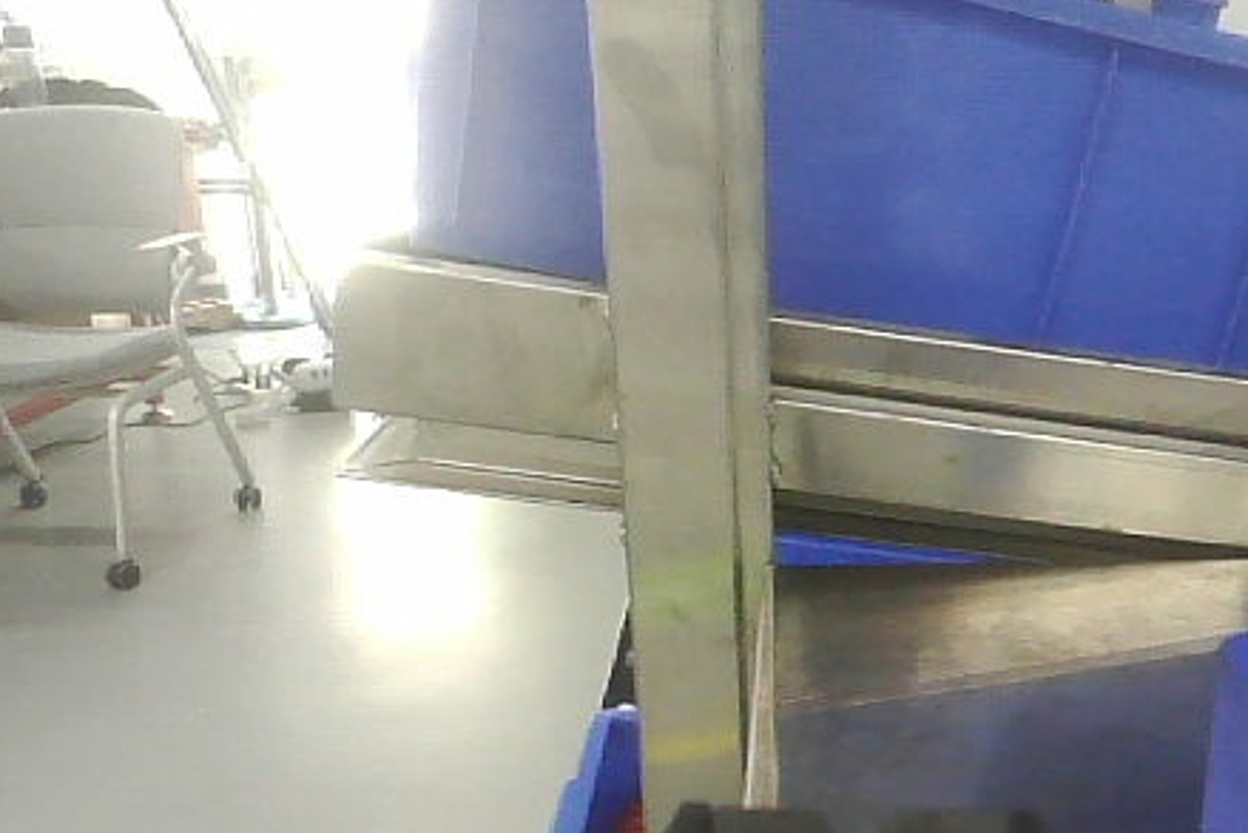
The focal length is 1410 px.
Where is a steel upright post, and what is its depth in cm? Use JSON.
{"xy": [686, 385], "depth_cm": 56.7}
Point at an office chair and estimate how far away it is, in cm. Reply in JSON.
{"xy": [83, 228], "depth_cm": 270.9}
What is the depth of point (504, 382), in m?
0.61
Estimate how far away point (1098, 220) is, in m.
0.69
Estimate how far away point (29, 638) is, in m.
2.32
